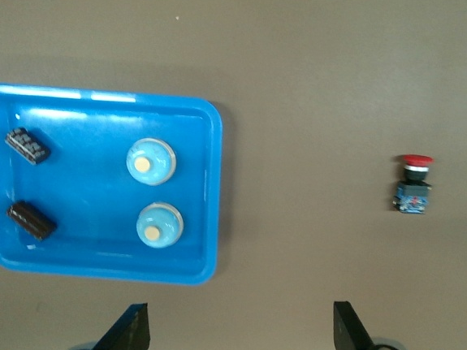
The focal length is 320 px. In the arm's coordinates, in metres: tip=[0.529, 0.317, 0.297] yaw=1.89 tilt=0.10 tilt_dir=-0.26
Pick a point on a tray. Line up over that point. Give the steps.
Tray: pixel (84, 187)
Going straight down, the gripper lands at: (263, 194)
Offset right in the picture ≈ -0.264 m
Offset up in the picture ≈ 0.011 m
Picture right, in the arm's axes = (cos(yaw), sin(yaw)) = (cos(1.89), sin(1.89)) = (-0.314, 0.949)
Picture up, in the arm's axes = (-sin(yaw), cos(yaw)) = (-0.949, -0.314)
Move = offset right × picture right + offset up × picture up = -0.264 × (-0.314, 0.949) + 0.011 × (-0.949, -0.314) = (0.072, -0.254) m
Target = tip + move = (0.529, 0.317) + (0.072, -0.254) = (0.601, 0.063) m
Distance to move = √(0.072² + (-0.254)²) = 0.264 m
Lined up before moving (within 0.02 m)? 0.264 ≥ 0.02, so no
